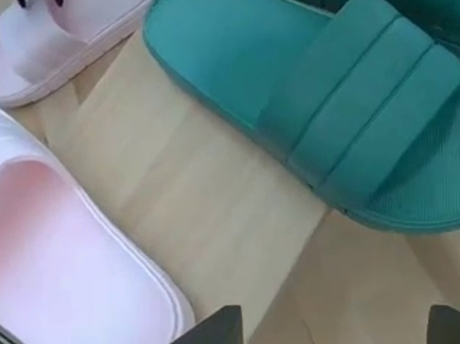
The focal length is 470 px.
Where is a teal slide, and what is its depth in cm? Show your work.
Pixel: (341, 87)
Endpoints: (281, 162), (400, 15)
Span in pixels = √((400 − 281)² + (162 − 15)²) = 189 px
True span ≈ 9.9 cm
Distance from the camera = focal length × true span / span in pixels = 470 × 9.9 / 189 = 24.6 cm
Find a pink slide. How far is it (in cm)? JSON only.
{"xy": [18, 246], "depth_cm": 27.4}
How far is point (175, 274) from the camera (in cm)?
28.9
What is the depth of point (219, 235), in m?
0.292
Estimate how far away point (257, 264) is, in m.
0.284
